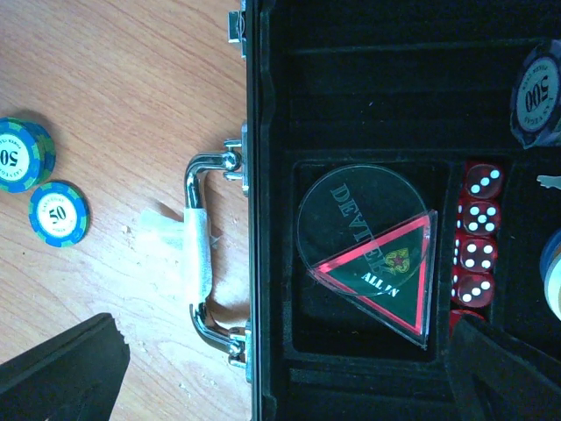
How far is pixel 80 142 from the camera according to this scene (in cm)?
19.8

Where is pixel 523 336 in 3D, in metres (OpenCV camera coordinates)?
(0.120, 0.062, 0.168)

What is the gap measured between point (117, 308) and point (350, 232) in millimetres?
149

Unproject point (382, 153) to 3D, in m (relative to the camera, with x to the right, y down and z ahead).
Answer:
(0.044, -0.025, 0.149)

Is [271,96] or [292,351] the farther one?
[292,351]

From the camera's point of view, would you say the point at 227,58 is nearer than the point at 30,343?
Yes

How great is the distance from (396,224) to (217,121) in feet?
0.347

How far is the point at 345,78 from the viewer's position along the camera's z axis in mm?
160

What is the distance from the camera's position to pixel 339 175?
16.4 centimetres

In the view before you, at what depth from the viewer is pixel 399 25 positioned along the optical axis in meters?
0.156

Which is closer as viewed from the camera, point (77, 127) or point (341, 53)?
point (341, 53)

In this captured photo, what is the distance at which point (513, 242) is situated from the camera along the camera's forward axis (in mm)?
162

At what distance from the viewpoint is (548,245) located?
157mm

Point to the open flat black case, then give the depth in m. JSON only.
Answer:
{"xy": [368, 88], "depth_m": 0.161}

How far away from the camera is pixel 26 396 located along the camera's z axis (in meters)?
0.060

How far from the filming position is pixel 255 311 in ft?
0.515

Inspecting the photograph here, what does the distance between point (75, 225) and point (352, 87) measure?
0.175 m

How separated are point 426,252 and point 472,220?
0.081 feet
